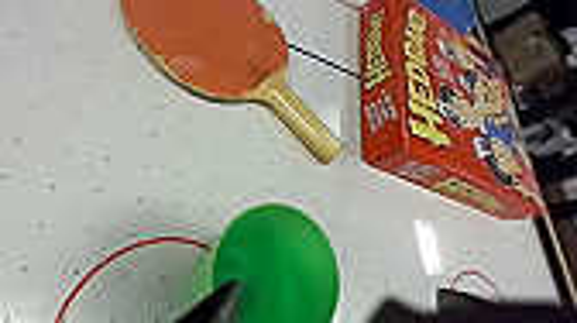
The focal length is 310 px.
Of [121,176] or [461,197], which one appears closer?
[121,176]

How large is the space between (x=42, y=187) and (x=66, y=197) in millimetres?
15

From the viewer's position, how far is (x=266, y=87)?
0.977 ft

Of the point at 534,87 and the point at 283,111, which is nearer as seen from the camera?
the point at 283,111

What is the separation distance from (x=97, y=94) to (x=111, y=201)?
84 mm

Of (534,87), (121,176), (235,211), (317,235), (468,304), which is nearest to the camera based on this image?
(468,304)

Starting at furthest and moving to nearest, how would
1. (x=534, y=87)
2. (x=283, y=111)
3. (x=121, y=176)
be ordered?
(x=534, y=87)
(x=283, y=111)
(x=121, y=176)

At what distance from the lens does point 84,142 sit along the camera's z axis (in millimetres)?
219

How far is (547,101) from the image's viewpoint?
56.35 inches

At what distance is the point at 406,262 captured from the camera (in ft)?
1.077

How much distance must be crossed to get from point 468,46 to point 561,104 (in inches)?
51.28

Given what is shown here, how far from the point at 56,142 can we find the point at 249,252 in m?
0.153

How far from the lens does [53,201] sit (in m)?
0.198

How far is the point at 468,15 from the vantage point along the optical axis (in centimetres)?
63.1

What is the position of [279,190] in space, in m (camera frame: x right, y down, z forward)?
(-0.008, 0.026, 0.283)

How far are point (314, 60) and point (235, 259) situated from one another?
0.249m

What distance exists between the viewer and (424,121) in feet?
1.133

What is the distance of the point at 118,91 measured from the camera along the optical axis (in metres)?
0.243

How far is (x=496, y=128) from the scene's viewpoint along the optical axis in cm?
43.1

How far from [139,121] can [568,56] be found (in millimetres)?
2023

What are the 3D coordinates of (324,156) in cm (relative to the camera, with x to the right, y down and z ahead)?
(3.6, -0.5, 30.5)

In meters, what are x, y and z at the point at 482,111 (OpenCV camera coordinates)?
(0.267, -0.069, 0.429)

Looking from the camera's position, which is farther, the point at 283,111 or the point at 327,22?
the point at 327,22
